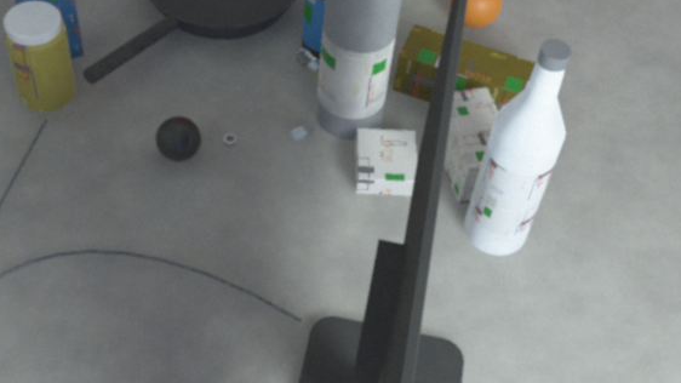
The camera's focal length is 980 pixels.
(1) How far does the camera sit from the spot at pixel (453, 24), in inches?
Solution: 29.9 inches
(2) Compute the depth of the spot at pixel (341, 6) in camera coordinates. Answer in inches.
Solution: 43.3 inches
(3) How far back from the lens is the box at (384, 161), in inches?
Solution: 47.6 inches
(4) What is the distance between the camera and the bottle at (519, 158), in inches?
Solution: 40.8 inches
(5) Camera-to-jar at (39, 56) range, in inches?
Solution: 46.1 inches
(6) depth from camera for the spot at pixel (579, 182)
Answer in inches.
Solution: 49.3 inches
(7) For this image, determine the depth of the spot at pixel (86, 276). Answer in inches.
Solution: 43.6 inches
